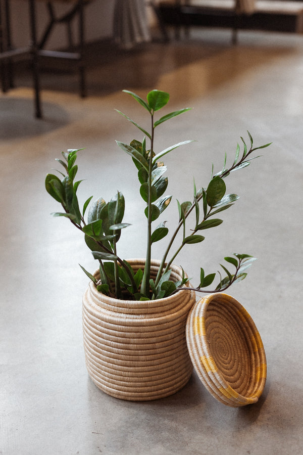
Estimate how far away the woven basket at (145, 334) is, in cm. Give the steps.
Opposite edges: (90, 282), (182, 387)
Actual size: about 29.5 cm
Apparent size = sqrt((182 - 90)^2 + (387 - 282)^2) = 140 px
Focal length: about 990 px
Depth = focal length * actual size / apparent size = 990 * 29.5 / 140 = 208.6 cm
